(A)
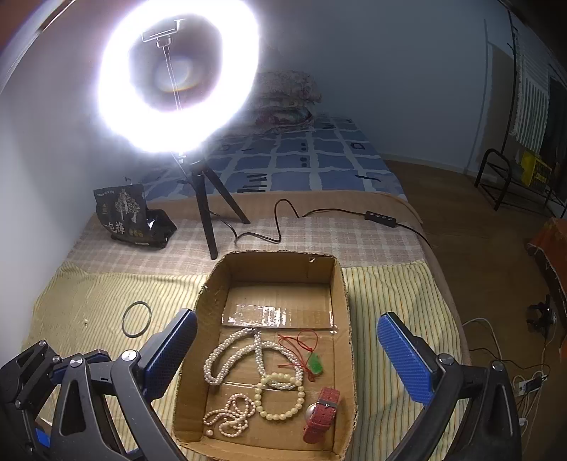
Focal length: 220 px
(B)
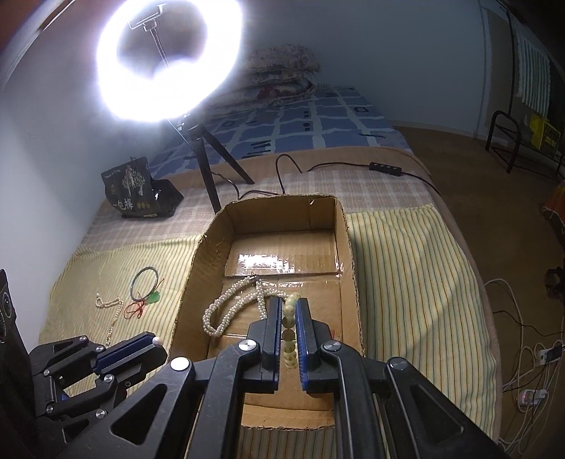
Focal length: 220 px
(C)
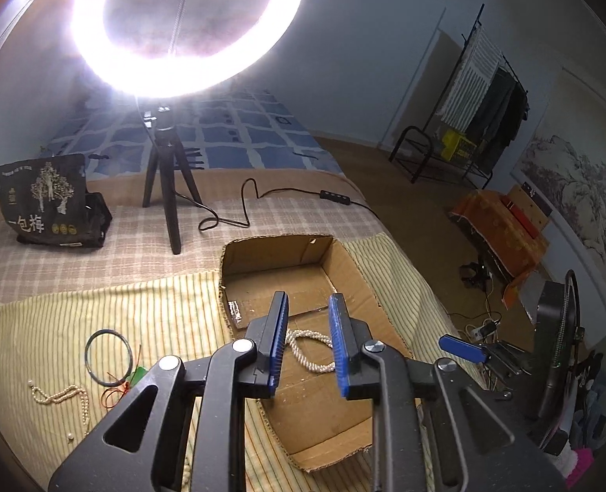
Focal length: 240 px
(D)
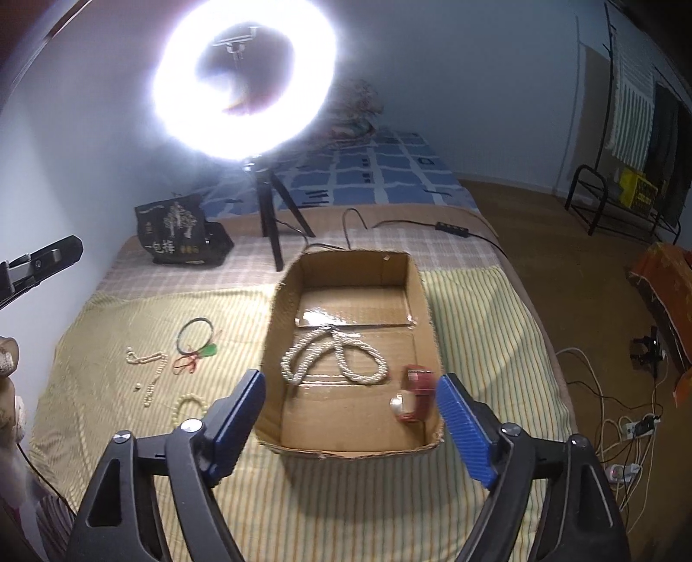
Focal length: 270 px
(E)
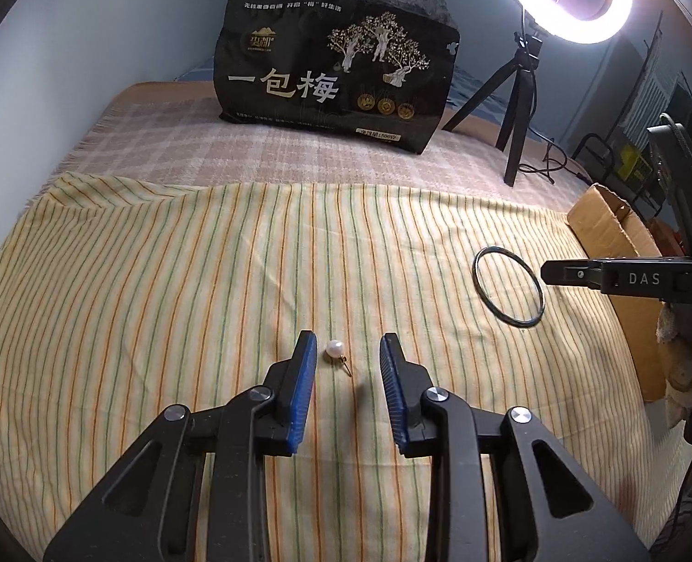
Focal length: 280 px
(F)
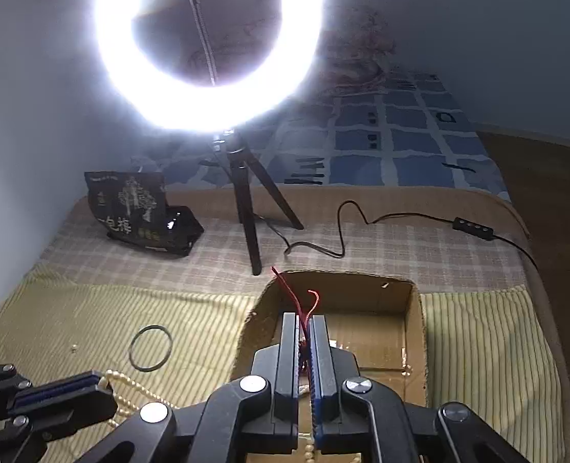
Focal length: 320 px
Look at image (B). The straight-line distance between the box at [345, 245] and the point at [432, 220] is 0.17 meters.
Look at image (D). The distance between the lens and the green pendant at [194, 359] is 0.33 meters.
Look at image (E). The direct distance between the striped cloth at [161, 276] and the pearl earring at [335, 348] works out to 0.10 meters.
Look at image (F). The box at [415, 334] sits 0.29 meters from the camera.
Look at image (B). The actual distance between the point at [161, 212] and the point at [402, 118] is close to 1.68 meters.
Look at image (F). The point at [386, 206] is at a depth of 0.52 meters.
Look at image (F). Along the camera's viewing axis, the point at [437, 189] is 0.54 meters out.
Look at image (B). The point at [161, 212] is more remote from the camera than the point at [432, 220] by 0.14 meters.
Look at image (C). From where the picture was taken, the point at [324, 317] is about 0.32 meters away.
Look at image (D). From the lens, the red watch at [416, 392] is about 0.22 meters away.
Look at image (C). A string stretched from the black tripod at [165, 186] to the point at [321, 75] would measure 1.56 meters.
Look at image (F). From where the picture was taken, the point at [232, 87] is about 0.33 meters away.
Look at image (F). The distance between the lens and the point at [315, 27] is 0.27 meters.
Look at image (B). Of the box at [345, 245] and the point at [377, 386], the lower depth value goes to the point at [377, 386].
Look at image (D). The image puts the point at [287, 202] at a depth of 0.46 meters.
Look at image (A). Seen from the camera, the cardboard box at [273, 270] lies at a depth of 0.32 meters.
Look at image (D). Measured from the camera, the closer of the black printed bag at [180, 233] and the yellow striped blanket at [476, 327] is the yellow striped blanket.
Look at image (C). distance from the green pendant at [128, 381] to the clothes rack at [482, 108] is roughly 2.55 meters
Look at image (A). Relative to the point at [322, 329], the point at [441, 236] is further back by 0.60 meters.
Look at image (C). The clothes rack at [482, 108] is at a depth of 1.42 meters.
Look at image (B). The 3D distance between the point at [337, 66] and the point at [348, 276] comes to 1.50 meters.
